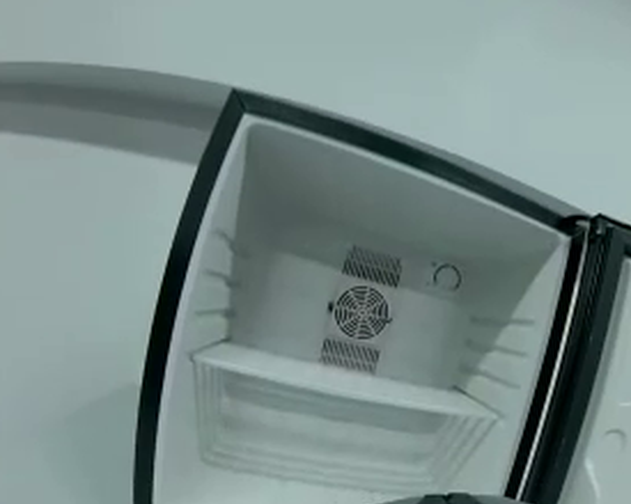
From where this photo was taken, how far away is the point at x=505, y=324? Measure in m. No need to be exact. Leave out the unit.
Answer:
0.39
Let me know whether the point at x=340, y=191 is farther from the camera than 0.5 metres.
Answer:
No.
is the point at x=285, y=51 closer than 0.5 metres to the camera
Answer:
No.
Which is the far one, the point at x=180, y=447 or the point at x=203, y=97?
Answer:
point at x=203, y=97
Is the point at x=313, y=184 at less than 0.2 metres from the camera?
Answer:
No.
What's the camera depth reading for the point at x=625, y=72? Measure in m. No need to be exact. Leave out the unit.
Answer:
0.81
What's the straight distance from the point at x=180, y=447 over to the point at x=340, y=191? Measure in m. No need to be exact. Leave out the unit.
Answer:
0.34
